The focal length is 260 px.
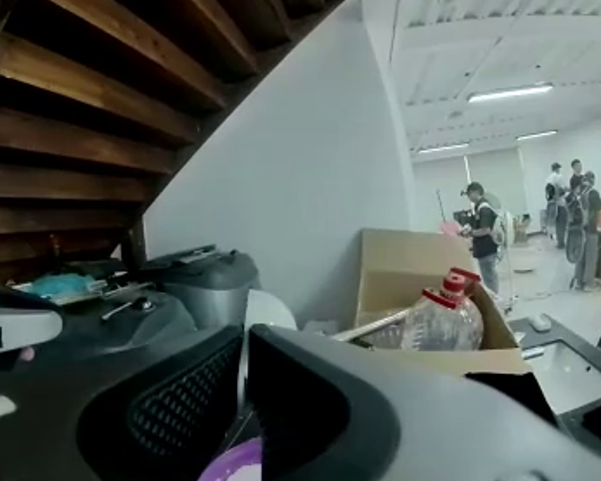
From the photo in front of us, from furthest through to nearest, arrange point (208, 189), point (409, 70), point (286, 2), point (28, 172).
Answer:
point (409, 70)
point (208, 189)
point (286, 2)
point (28, 172)

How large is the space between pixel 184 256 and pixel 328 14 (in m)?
1.519

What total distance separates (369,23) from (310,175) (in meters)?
1.040

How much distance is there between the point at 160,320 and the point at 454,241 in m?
1.332

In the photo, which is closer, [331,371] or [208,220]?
[331,371]

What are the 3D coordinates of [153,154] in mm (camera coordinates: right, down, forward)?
(-846, -484, 1302)

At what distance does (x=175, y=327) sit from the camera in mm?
569

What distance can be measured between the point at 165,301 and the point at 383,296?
97.9 centimetres

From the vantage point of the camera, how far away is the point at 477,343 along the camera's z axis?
72.0 centimetres

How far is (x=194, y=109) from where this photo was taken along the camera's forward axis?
1272 millimetres

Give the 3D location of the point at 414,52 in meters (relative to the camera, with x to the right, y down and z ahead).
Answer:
(0.968, -1.429, 1.717)

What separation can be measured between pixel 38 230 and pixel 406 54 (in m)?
2.767

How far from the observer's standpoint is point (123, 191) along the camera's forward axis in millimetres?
1328

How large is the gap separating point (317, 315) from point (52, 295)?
50.10 inches

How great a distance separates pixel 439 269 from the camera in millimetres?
1228

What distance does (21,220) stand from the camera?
0.860 meters

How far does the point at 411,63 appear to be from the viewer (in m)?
2.180

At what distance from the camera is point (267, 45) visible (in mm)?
1210

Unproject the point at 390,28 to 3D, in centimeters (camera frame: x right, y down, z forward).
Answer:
(64.3, -132.8, 135.5)

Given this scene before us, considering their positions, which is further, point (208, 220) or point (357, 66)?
point (208, 220)

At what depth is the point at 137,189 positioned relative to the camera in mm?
1430

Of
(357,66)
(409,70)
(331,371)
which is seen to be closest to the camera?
(331,371)

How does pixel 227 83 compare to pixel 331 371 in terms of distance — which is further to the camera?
pixel 227 83
